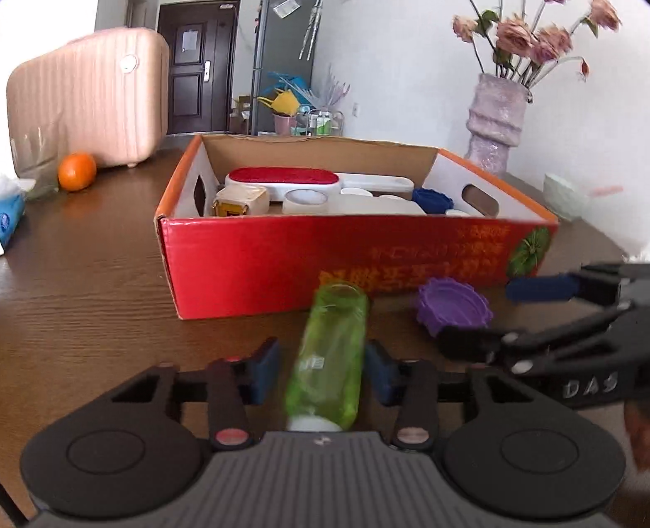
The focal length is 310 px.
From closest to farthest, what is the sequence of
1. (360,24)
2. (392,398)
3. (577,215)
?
(392,398) → (577,215) → (360,24)

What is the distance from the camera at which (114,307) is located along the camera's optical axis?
0.583 ft

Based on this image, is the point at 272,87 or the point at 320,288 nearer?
the point at 320,288

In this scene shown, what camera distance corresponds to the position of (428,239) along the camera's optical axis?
0.191 m

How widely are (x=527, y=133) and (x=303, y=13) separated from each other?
264.6cm

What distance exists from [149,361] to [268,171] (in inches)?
9.89

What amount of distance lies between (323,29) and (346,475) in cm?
309.9

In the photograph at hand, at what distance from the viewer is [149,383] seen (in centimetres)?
8.1

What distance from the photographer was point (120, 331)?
16.2 cm

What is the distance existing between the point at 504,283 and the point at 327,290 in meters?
0.182

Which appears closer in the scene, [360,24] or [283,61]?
[360,24]

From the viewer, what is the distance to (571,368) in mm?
74

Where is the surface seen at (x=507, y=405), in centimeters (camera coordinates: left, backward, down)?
(-4.7, -6.4, 3.6)

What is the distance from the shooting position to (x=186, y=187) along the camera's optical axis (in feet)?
0.660

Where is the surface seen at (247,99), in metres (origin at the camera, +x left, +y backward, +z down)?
(1.004, -3.566, -2.155)

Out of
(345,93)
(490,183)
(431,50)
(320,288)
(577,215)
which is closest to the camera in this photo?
(320,288)

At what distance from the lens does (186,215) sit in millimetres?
181

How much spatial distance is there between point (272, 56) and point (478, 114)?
262.1cm

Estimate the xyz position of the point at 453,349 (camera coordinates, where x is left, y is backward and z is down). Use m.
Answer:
(-0.067, -0.146, 0.044)

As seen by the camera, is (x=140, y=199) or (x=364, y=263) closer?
(x=364, y=263)

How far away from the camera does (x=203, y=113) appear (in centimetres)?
398.0

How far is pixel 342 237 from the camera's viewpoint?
0.563ft

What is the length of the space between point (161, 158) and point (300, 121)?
6.022 feet
